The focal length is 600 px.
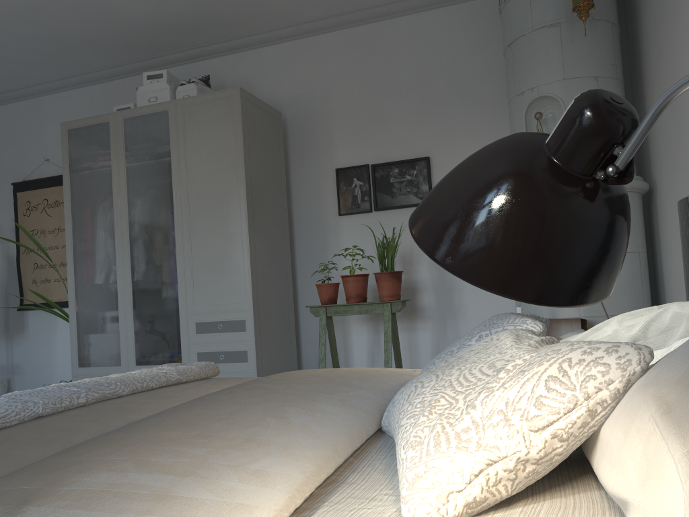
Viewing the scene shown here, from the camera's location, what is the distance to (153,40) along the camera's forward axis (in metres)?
4.45

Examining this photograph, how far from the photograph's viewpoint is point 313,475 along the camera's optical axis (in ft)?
2.88

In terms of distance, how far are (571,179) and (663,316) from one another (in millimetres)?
842

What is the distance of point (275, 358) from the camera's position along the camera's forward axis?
393 centimetres

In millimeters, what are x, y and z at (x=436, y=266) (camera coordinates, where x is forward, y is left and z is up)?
(4061, -625, 22)

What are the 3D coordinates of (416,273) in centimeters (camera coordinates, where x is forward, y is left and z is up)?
(410, -50, -3)

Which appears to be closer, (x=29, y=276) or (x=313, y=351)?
(x=313, y=351)

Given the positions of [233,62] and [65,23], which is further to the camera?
[233,62]

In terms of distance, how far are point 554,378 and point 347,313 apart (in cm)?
298

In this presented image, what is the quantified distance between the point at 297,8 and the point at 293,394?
3.51 metres

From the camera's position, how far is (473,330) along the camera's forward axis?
1.45m

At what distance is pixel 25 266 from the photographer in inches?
205

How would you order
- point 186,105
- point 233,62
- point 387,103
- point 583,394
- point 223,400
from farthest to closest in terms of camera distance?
point 233,62 → point 387,103 → point 186,105 → point 223,400 → point 583,394

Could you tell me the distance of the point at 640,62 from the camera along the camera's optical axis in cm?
334

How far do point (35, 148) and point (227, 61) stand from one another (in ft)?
6.51

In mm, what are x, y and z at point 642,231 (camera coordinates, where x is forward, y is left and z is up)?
(3135, -1565, 201)

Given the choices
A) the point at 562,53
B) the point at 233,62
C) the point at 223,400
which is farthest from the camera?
the point at 233,62

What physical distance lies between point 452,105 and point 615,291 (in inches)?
68.0

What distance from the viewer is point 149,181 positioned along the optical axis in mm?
6891

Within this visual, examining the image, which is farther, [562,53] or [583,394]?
[562,53]

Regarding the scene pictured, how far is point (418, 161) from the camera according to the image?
4.10m

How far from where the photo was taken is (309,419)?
3.62ft

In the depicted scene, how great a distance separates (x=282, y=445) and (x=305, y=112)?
3736 mm
